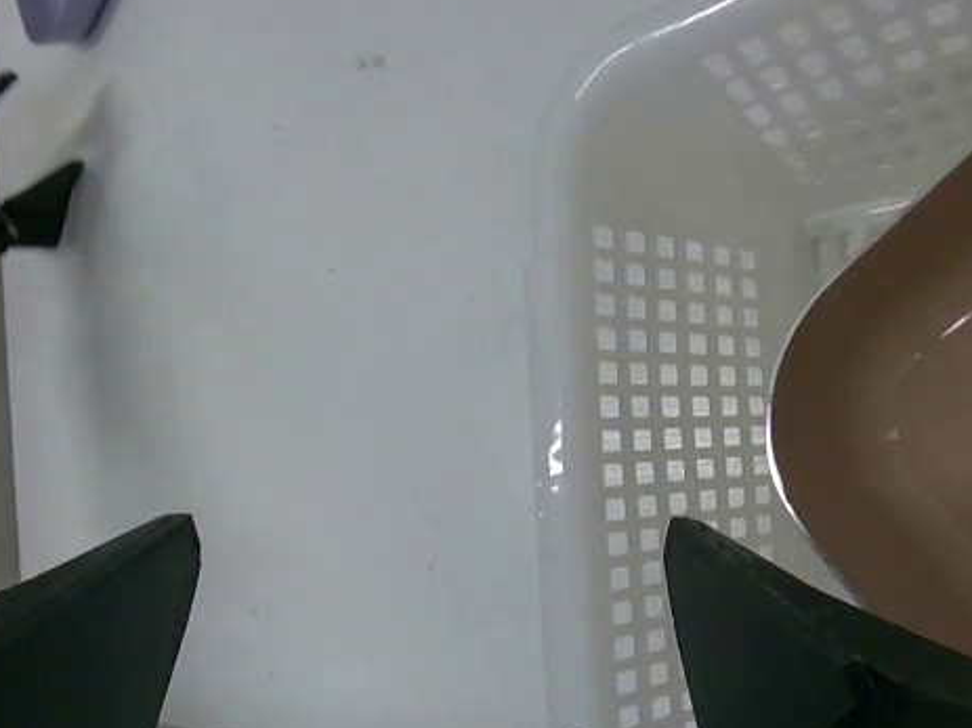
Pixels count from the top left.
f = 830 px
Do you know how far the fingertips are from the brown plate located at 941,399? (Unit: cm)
Estimated at 16.6 cm.
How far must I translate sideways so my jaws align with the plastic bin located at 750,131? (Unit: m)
About 0.093 m right.
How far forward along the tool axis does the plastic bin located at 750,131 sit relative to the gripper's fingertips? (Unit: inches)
About 5.9 in.
